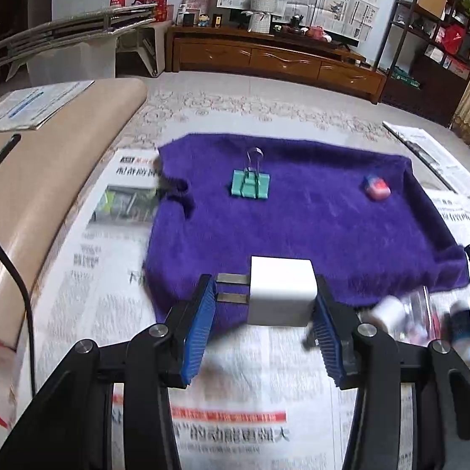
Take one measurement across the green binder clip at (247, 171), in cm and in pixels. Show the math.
Actual span ≈ 3.9 cm
Endpoints: (234, 170), (269, 175)
Span in pixels = √((269 - 234)² + (175 - 170)²) = 35 px
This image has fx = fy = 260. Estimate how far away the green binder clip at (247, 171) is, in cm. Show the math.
Depth = focal length × actual span / span in pixels = 260 × 3.9 / 35 = 29.0 cm
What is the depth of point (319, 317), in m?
0.094
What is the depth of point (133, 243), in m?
0.226
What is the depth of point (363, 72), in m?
1.782
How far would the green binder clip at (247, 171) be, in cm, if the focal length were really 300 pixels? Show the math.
Depth = focal length × actual span / span in pixels = 300 × 3.9 / 35 = 33.4 cm
